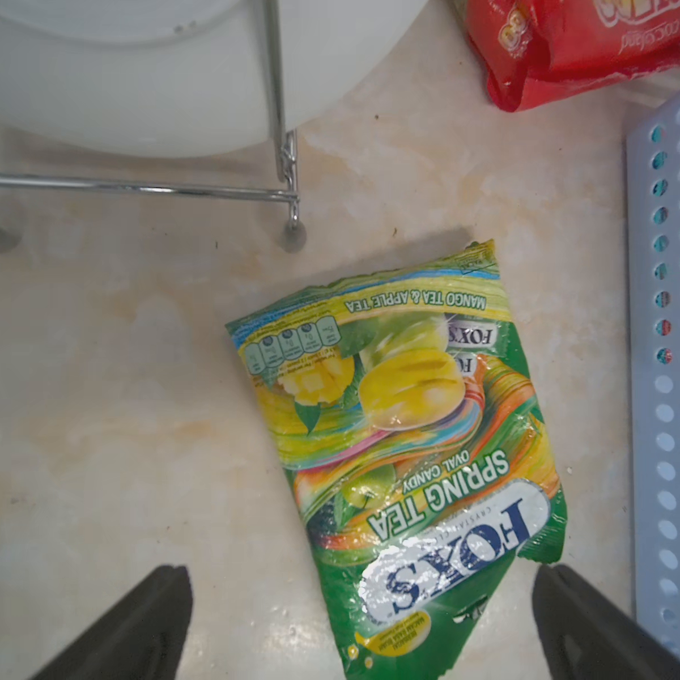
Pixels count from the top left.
**Question:** How far must I translate sideways so my jaws align with the red bag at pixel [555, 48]? Use cm. Positive means right.
**Answer:** +8.8

**Question:** How far must the fingertips go to be at the white plate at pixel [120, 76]? Use cm.
**Answer:** 13.0

**Question:** Would a 31 cm advance of the TCP along its approach vector fall short of the red bag?
**Answer:** No

